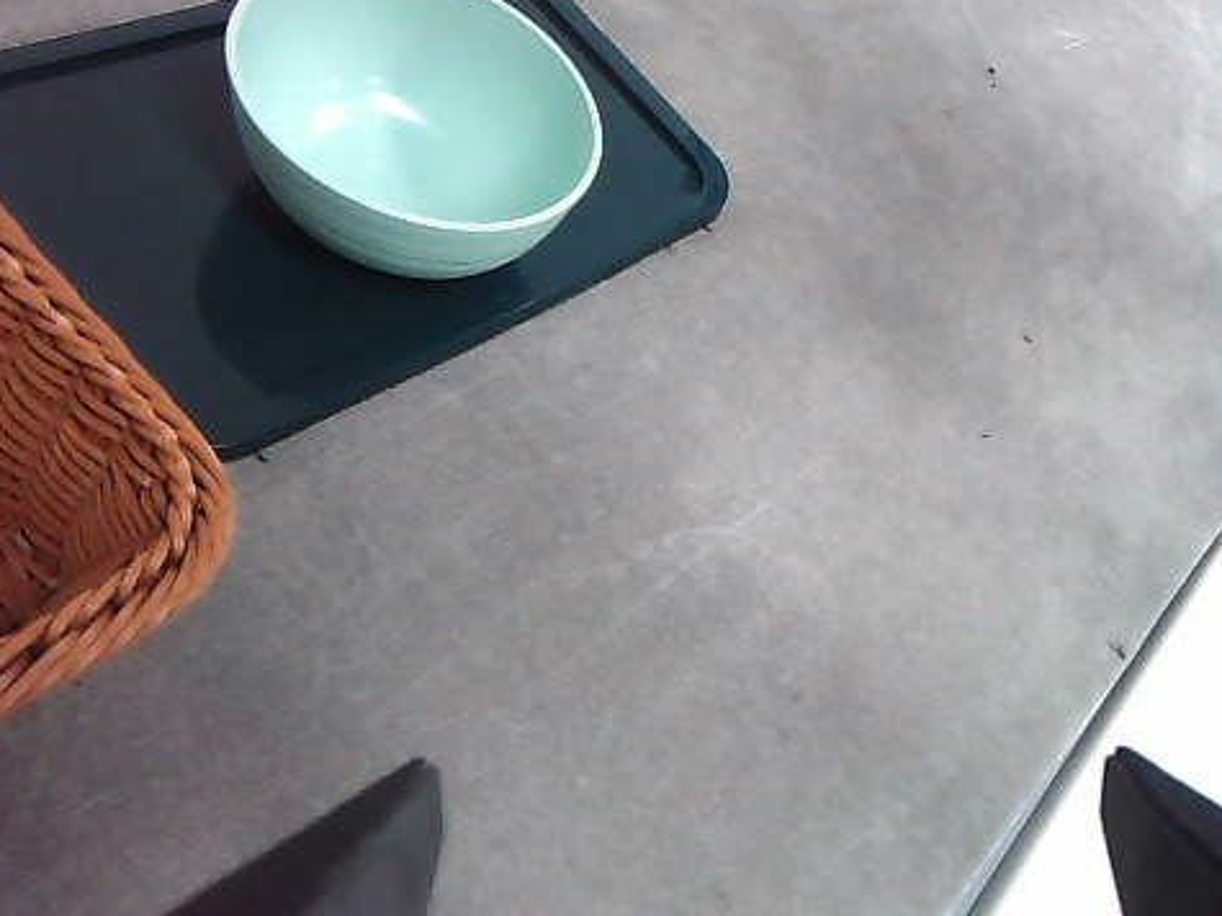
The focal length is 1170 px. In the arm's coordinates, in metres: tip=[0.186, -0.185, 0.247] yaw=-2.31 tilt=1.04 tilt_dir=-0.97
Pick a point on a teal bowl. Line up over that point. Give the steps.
Teal bowl: at (415, 119)
Where the gripper would land: below the image
Offset right in the image ~ -0.073 m
Offset up in the image ~ 0.338 m
Image right, in the arm's axes = (cos(yaw), sin(yaw)) = (cos(-2.31), sin(-2.31)) = (-0.674, -0.739)
Image up, in the arm's axes = (-sin(yaw), cos(yaw)) = (0.739, -0.674)
Move = offset right * image right + offset up * image up = -0.073 * (-0.674, -0.739) + 0.338 * (0.739, -0.674) = (0.299, -0.174) m
Target = tip + move = (0.186, -0.185) + (0.299, -0.174) = (0.485, -0.359) m
Distance to move = sqrt(0.299**2 + (-0.174)**2) = 0.346 m
Lined up before the move (within 0.02 m)? 0.346 >= 0.02, so no
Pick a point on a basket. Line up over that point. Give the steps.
Basket: at (83, 503)
Where the gripper would land: below the image
Offset right in the image ~ -0.120 m
Offset up in the image ~ 0.130 m
Image right, in the arm's axes = (cos(yaw), sin(yaw)) = (cos(-2.31), sin(-2.31)) = (-0.674, -0.739)
Image up, in the arm's axes = (-sin(yaw), cos(yaw)) = (0.739, -0.674)
Move = offset right * image right + offset up * image up = -0.120 * (-0.674, -0.739) + 0.130 * (0.739, -0.674) = (0.177, 0.001) m
Target = tip + move = (0.186, -0.185) + (0.177, 0.001) = (0.363, -0.184) m
Distance to move = sqrt(0.177**2 + 0.001**2) = 0.177 m
Lined up before the move (within 0.02 m)? 0.177 >= 0.02, so no
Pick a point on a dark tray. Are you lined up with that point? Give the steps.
Dark tray: at (101, 132)
Where the gripper would land: below the image
Offset right in the image ~ -0.165 m
Offset up in the image ~ 0.284 m
Image right, in the arm's axes = (cos(yaw), sin(yaw)) = (cos(-2.31), sin(-2.31)) = (-0.674, -0.739)
Image up, in the arm's axes = (-sin(yaw), cos(yaw)) = (0.739, -0.674)
Move = offset right * image right + offset up * image up = -0.165 * (-0.674, -0.739) + 0.284 * (0.739, -0.674) = (0.321, -0.069) m
Target = tip + move = (0.186, -0.185) + (0.321, -0.069) = (0.507, -0.254) m
Distance to move = sqrt(0.321**2 + (-0.069)**2) = 0.328 m
Lined up (within 0.02 m)? 0.328 >= 0.02, so no
